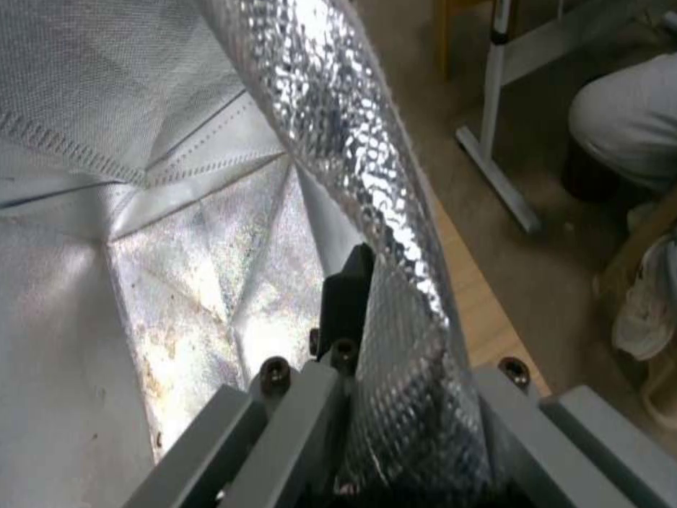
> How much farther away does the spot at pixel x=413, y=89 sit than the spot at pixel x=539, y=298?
0.67m
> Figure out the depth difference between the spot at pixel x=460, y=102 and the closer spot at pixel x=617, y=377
0.70m
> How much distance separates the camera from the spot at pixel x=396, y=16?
2.16m
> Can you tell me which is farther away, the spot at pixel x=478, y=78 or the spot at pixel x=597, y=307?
The spot at pixel x=478, y=78
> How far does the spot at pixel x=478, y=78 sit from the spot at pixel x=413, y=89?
0.31m
